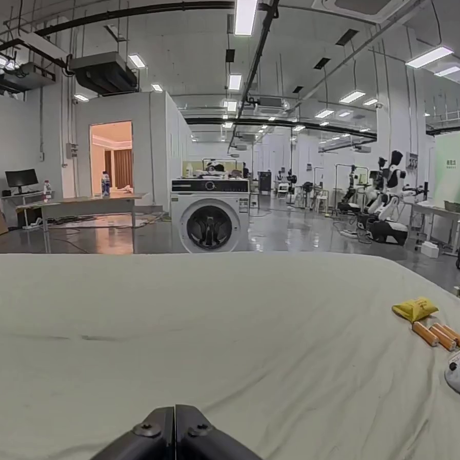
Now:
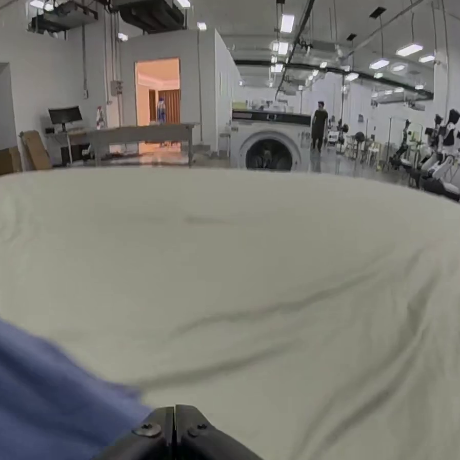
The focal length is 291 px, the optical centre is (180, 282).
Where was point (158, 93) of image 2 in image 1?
[113, 152]
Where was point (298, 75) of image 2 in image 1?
[248, 130]
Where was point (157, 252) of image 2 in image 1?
[51, 378]
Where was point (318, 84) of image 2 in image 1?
[267, 137]
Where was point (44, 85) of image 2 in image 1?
[2, 147]
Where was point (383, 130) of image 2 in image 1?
[330, 177]
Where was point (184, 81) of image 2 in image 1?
[136, 142]
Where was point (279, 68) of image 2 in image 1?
[230, 125]
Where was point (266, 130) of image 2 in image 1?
[205, 198]
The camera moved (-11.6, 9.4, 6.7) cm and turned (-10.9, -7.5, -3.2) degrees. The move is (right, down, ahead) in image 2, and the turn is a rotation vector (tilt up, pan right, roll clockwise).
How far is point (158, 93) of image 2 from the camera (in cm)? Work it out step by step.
In image 1: (113, 152)
Lens distortion: too large to triangulate
Depth ≈ 643.6 cm
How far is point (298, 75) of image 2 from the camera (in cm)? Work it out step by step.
In image 1: (248, 130)
Lens distortion: too large to triangulate
Depth ≈ 613.4 cm
